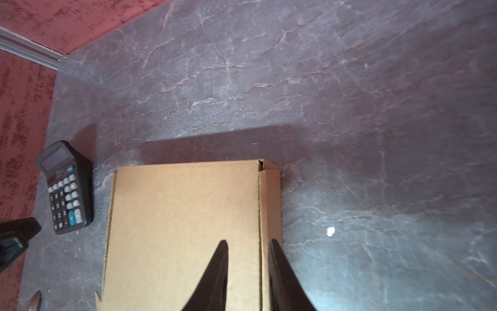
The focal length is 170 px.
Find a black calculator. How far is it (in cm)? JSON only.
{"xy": [66, 167], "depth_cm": 31.2}
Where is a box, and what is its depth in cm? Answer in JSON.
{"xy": [183, 206], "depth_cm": 16.0}
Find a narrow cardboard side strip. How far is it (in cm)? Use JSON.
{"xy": [270, 183], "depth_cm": 13.5}
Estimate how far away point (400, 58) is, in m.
0.133
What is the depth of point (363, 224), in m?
0.132
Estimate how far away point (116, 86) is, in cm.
31.8
